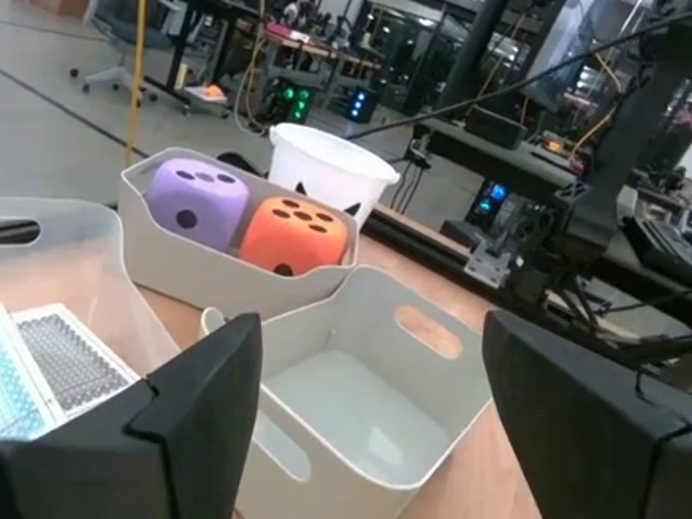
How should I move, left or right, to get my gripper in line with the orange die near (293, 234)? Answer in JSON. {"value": "left"}
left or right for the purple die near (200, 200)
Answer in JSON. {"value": "left"}
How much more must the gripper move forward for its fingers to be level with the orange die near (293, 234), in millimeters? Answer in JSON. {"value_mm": 295}
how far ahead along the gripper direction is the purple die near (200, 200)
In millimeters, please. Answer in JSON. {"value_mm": 302}
